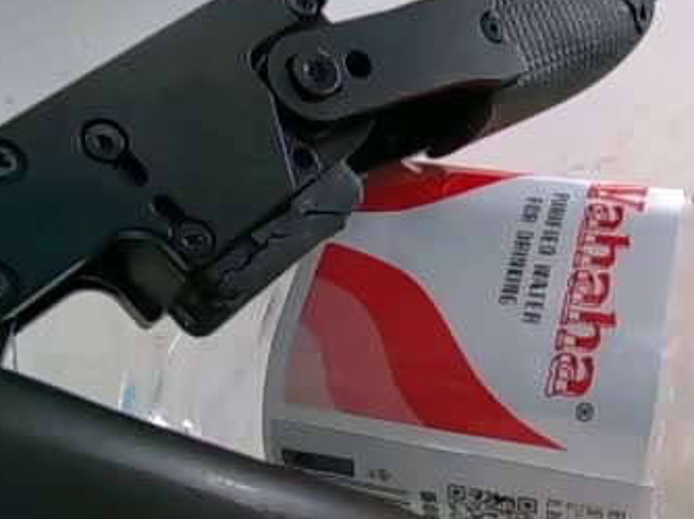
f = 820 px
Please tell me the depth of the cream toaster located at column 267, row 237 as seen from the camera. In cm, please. I can't see the cream toaster here.
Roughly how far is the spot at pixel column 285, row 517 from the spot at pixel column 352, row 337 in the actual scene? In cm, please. roughly 3.9 centimeters
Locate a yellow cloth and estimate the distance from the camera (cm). I can't find the yellow cloth in this picture.
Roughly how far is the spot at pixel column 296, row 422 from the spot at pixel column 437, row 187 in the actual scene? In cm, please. Close to 3.4 centimeters.
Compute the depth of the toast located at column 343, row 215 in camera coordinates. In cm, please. I can't find the toast in this picture.
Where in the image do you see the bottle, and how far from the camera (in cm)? column 601, row 387, 8.8 centimeters
